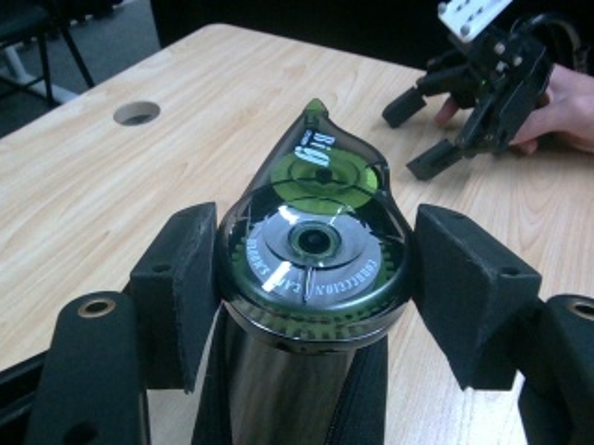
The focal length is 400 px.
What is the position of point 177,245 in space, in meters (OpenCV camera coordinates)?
(-0.024, 0.005, 0.078)

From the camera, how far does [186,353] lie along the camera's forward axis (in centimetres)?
7.3

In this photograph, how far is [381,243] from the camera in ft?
0.311

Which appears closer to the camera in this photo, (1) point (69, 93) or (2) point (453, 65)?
(2) point (453, 65)

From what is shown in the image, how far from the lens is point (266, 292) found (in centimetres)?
8.6

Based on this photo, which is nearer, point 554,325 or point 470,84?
point 554,325

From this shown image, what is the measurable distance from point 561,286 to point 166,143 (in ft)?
1.145

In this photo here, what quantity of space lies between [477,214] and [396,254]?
10.63 inches

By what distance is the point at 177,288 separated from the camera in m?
0.069

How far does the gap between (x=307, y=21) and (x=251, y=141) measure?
0.541m

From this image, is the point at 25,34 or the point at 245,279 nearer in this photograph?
the point at 245,279

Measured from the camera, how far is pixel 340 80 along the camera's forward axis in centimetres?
48.1

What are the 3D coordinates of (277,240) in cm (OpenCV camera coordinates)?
(-0.5, 0.4, 9.3)

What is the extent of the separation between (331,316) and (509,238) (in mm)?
280

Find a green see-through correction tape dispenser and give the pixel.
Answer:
[316, 199]

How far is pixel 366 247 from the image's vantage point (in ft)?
0.307

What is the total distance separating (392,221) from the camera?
0.099 m

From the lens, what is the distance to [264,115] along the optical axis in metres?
0.424
